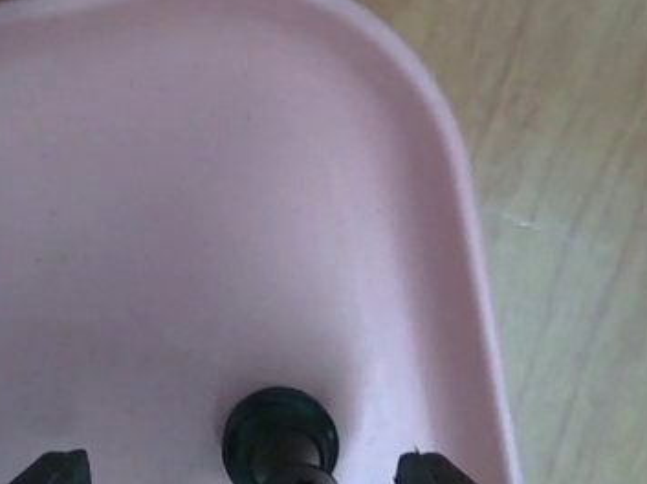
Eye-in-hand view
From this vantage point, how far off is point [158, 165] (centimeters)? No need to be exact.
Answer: 10 centimeters
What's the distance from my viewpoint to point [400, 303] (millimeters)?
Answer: 112 millimeters
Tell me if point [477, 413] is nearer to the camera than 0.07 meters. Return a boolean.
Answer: False
